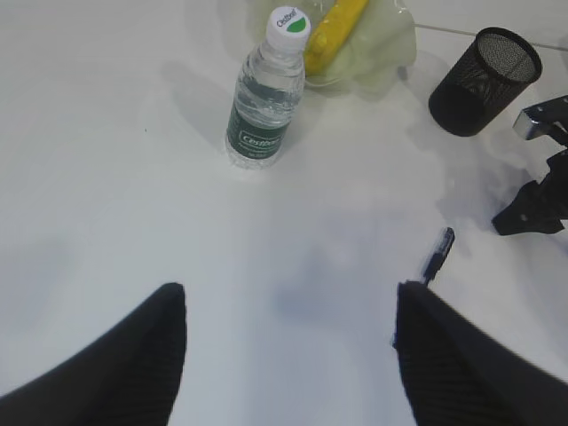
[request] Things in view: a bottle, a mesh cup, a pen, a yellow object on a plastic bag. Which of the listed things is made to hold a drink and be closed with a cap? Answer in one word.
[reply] Bottle
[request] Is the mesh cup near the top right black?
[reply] Yes, it's black.
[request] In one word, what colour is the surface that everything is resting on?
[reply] White
[request] is the point @ column 381, row 53 nearer to camera compared to the bottle @ column 264, row 92
(Y/N)
[reply] N
